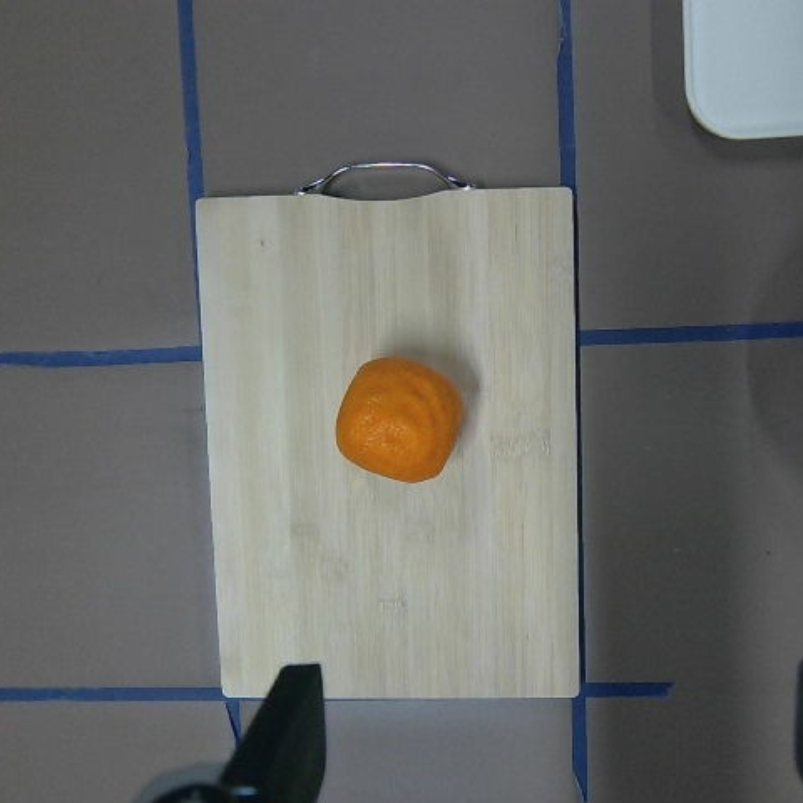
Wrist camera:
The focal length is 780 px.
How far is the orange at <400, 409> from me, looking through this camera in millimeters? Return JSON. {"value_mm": 437}
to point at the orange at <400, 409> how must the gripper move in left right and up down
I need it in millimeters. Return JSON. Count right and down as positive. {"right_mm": -67, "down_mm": -23}
